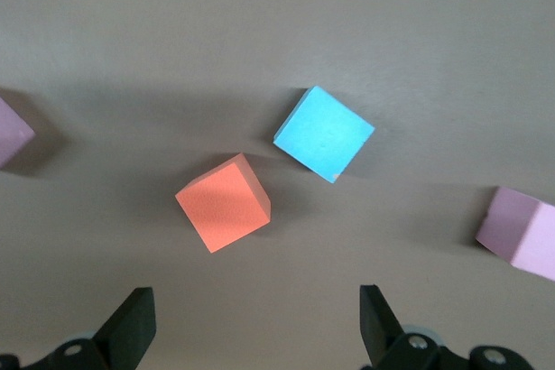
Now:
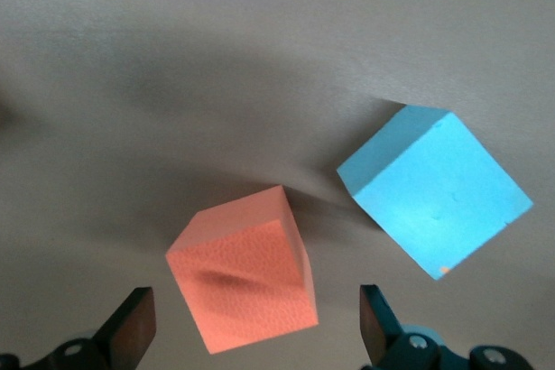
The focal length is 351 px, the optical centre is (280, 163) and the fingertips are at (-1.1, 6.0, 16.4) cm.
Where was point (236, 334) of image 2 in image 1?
[223, 235]
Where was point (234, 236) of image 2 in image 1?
[212, 177]
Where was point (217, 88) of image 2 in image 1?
[190, 99]
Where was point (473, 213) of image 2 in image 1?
[343, 139]
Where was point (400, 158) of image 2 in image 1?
[294, 115]
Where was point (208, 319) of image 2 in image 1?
[205, 228]
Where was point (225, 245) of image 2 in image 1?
[208, 183]
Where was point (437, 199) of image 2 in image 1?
[321, 135]
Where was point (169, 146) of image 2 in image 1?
[167, 141]
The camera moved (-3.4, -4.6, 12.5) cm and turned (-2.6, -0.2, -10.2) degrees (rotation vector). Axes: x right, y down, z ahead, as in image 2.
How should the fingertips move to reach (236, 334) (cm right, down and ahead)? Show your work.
Match in image 1: (223, 235)
Lens distortion: small
Corrected for the turn = (223, 235) rotated by (2.6, 0.2, 10.2) degrees = (214, 208)
Disparity in y = 208 - 334 = -126 px
Pixels from centre = 208 - 163 = 45 px
Depth = (focal length * move down - pixels from centre * move ahead) / disparity = (351 * (-4.6) - 45 * 12.5) / (-126) = (-1614.6 - 562.5) / (-126) = -2177.1 / (-126) = 17.3 cm
Right of the camera = (x - centre x) * depth / focal length = (236 - 280) * 17.3 / 351 = -2.2 cm
Down from the camera = (y - centre y) * depth / focal length = (334 - 163) * 17.3 / 351 = 8.4 cm
Offset = (right, down, depth) - fingertips = (-2.2, 8.4, 17.3) - (-1.1, 6.0, 16.4) = (-1.1, 2.4, 0.9) cm
Is that point where the fingertips would close? no
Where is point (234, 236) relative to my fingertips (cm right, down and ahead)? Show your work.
Match in image 1: (212, 177)
Lens distortion: small
Corrected for the turn = (212, 177) rotated by (2.6, 0.2, 10.2) degrees = (213, 149)
Disparity in y = 149 - 236 = -87 px
Pixels from centre = 149 - 163 = -14 px
Depth = (focal length * move down - pixels from centre * move ahead) / disparity = (351 * (-4.6) - (-14) * 12.5) / (-87) = (-1614.6 - (-175)) / (-87) = -1439.6 / (-87) = 16.5 cm
Right of the camera = (x - centre x) * depth / focal length = (234 - 280) * 16.5 / 351 = -2.2 cm
Down from the camera = (y - centre y) * depth / focal length = (236 - 163) * 16.5 / 351 = 3.4 cm
Offset = (right, down, depth) - fingertips = (-2.2, 3.4, 16.5) - (-1.1, 6.0, 16.4) = (-1.1, -2.6, 0.1) cm
Is that point where the fingertips would close? no
